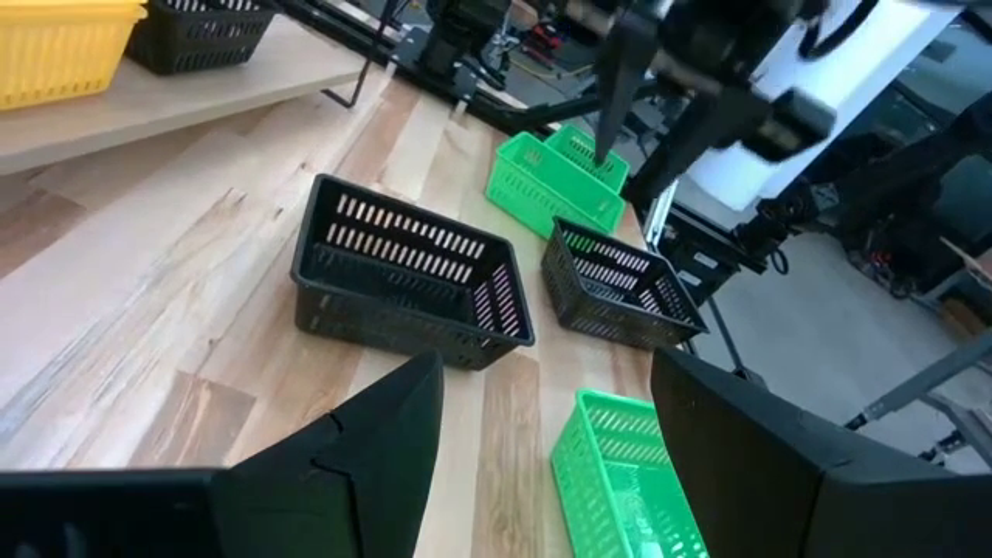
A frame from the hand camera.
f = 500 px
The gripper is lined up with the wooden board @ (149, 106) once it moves twenty-three centimetres left and five centimetres up.
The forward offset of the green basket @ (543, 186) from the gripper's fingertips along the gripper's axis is forty-four centimetres.
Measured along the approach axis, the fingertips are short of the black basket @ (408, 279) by twenty-eight centimetres.
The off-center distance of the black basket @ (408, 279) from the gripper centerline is eight centimetres left.
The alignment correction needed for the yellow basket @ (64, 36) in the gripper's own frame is twenty-three centimetres left and nine centimetres up.
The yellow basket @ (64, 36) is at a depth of twenty-five centimetres.
